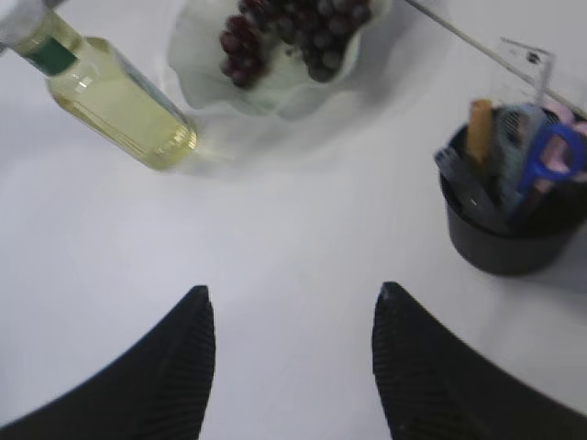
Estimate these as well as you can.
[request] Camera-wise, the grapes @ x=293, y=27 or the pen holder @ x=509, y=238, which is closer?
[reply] pen holder
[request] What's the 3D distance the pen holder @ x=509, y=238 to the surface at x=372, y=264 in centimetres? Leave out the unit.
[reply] 13.2
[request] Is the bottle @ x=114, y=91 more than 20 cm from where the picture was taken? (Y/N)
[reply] Y
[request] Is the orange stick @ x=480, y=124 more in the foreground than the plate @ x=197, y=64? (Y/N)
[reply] Y
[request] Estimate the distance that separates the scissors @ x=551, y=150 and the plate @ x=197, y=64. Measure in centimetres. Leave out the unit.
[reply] 34.5
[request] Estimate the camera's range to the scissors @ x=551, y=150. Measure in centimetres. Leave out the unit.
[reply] 24.1
